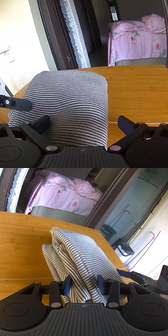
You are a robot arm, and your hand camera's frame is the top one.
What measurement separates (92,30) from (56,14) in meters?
2.59

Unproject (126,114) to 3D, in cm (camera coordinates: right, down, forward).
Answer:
(8.2, 5.6, 18.7)

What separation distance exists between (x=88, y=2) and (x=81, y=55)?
113.80 inches

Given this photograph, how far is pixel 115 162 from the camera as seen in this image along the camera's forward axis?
0.04 meters

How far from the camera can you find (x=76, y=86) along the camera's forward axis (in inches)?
7.07

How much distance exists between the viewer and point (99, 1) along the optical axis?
9.986 ft

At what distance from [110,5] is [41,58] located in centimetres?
417.9

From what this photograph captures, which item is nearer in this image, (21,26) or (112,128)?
(112,128)

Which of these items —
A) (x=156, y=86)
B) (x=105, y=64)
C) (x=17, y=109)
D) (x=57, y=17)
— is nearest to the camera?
(x=17, y=109)

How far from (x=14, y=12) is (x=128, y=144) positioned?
2.735 ft

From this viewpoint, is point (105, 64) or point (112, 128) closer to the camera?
point (112, 128)

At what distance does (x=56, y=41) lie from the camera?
64.1cm

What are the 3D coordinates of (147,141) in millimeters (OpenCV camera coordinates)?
(42, 37, 54)

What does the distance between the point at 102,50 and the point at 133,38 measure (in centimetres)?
194.9

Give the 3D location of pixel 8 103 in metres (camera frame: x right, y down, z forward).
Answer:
(-0.114, 0.027, 0.133)

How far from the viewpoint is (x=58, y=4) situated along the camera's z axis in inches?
26.17

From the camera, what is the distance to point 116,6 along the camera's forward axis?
2458mm

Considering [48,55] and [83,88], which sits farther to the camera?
[48,55]

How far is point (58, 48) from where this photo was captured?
66.7 cm

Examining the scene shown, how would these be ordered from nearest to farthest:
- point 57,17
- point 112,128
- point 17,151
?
point 17,151 < point 112,128 < point 57,17

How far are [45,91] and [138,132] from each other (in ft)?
0.50

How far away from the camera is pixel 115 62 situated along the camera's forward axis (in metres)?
1.20

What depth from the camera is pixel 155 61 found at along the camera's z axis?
3.358 ft
